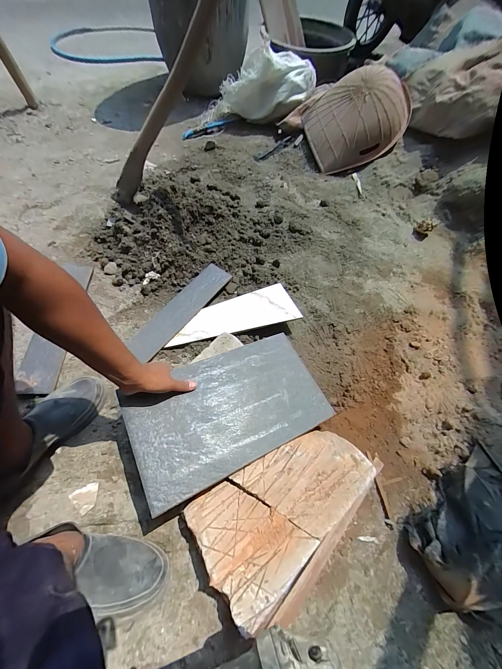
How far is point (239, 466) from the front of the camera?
1.594 feet

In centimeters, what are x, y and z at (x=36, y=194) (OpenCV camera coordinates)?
(-81.3, -52.9, 100.9)

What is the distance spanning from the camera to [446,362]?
751 mm

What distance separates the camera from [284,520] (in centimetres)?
46.9

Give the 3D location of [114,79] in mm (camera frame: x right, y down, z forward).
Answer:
(-772, -1448, 1511)

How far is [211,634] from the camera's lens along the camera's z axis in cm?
43.3

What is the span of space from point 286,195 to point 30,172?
1.05 meters

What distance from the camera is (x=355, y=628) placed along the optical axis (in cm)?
44.9

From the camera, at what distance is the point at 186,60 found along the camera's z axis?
0.64 metres

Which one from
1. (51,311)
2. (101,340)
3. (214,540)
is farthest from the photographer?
(214,540)

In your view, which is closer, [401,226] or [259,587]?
[259,587]

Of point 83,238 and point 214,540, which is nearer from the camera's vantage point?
point 214,540

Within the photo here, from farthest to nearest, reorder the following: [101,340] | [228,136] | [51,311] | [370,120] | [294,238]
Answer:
[228,136] → [370,120] → [294,238] → [101,340] → [51,311]

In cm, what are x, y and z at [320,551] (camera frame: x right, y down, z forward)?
(13.0, 40.8, 49.9)

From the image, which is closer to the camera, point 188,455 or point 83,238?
point 188,455

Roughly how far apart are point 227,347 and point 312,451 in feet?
0.96

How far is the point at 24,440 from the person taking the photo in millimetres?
485

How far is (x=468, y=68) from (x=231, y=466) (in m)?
1.67

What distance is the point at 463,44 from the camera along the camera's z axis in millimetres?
1165

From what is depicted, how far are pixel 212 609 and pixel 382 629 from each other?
0.955 feet

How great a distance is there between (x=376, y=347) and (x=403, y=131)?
101.2 centimetres

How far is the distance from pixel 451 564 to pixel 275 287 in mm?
690

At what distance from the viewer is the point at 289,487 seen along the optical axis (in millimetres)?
496
